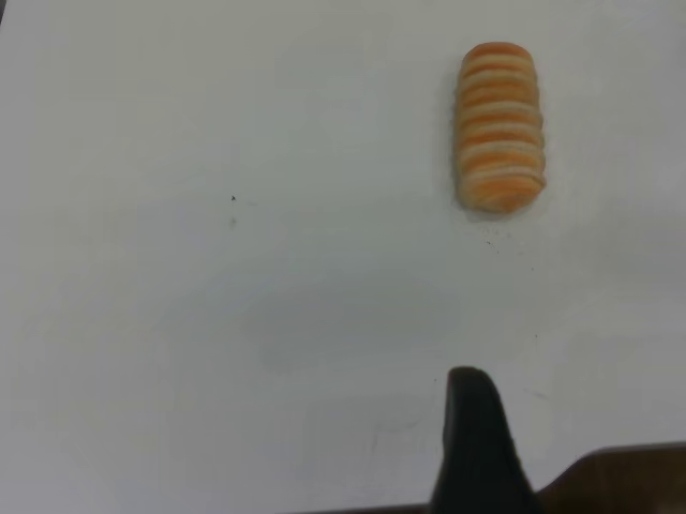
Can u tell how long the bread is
Approx. 12.9 cm.
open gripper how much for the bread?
Approx. 6.0 cm.
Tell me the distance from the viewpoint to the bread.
Approx. 46.0 cm.
